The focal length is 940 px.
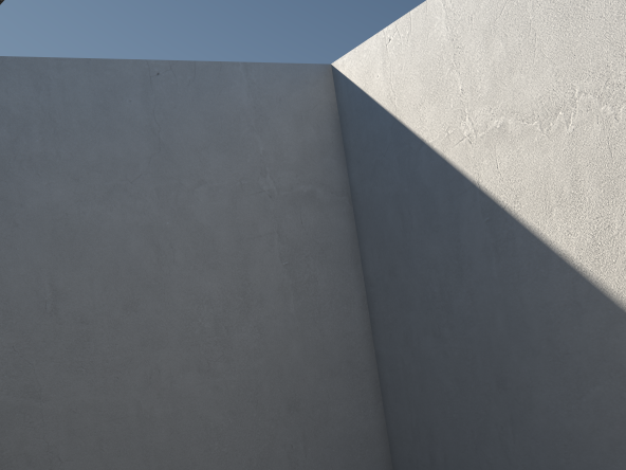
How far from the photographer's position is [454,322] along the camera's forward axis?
518 centimetres

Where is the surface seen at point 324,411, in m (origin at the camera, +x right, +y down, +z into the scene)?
(0.07, 1.09, 5.73)

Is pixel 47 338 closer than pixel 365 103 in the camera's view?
Yes

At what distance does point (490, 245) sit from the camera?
4.85 metres

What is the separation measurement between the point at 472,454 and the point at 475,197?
4.73 ft

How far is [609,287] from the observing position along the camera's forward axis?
411cm

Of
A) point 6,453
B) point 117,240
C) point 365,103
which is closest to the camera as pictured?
point 6,453

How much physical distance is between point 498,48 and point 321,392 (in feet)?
7.70

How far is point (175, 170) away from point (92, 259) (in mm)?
718

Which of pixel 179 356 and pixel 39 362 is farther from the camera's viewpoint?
pixel 179 356

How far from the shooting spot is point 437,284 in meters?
5.30

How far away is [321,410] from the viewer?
5.73 meters

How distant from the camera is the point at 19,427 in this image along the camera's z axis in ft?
16.2

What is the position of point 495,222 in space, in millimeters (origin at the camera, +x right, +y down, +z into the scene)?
(944, -65, 4803)

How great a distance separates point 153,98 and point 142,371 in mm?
1566

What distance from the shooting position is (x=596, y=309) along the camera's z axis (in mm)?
4195

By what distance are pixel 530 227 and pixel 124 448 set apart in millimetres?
2497

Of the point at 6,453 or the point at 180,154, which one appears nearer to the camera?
the point at 6,453

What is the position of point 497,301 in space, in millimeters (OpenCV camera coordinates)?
(966, 344, 4830)

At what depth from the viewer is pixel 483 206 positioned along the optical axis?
4.88 metres

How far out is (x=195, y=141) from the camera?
5647 millimetres

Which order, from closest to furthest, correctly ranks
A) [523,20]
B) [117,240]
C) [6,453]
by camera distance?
[523,20] → [6,453] → [117,240]

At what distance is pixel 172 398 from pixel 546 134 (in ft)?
8.29
